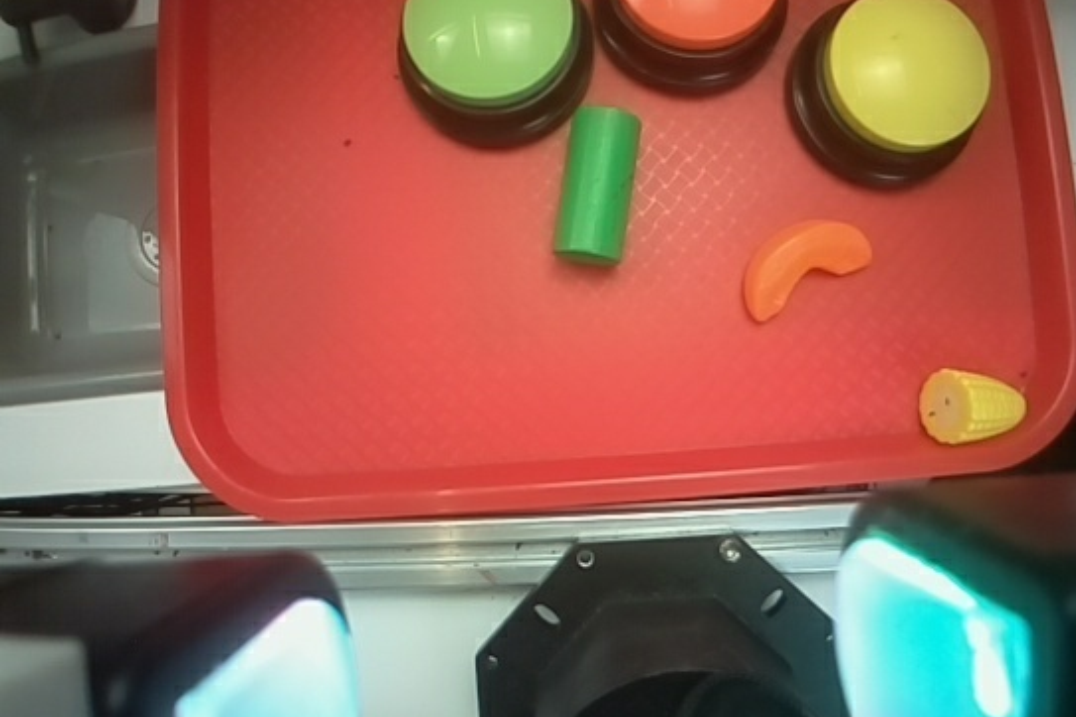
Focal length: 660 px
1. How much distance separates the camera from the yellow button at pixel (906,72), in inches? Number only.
10.5
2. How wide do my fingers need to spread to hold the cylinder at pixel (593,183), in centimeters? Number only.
3.0
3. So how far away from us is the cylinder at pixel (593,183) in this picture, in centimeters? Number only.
27.3
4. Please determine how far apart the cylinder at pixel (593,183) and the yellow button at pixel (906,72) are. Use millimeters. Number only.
139
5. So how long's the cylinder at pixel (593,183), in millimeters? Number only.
65
